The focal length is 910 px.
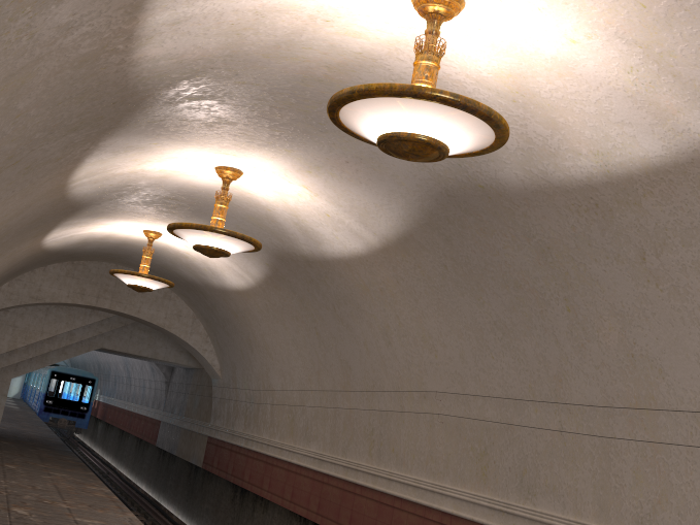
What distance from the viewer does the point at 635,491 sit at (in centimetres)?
698

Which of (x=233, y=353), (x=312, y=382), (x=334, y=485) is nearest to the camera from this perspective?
(x=334, y=485)

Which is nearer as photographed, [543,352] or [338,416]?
[543,352]

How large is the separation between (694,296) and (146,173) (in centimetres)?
596

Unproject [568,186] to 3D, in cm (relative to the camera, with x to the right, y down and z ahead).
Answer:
(155, -54, 653)

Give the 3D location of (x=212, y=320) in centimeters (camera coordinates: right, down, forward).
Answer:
(-270, 114, 1797)

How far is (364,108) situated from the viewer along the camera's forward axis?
4.79 meters

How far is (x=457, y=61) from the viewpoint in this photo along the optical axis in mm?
5867

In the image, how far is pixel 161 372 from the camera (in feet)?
82.8

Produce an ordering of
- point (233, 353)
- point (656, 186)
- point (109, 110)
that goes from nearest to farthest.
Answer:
point (656, 186), point (109, 110), point (233, 353)

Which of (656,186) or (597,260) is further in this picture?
(597,260)

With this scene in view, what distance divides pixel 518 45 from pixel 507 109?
80 cm

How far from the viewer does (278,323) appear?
14355mm

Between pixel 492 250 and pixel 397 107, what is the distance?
346 centimetres

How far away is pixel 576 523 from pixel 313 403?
6605 mm

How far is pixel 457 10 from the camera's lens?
16.8 feet

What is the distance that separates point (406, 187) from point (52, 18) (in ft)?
14.9

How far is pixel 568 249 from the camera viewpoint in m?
7.04

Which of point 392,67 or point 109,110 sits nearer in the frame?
point 392,67

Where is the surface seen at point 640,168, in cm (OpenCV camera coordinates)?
(184, -60, 585)

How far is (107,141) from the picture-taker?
7835mm

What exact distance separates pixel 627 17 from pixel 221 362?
15.0 m

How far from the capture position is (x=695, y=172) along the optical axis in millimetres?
5530
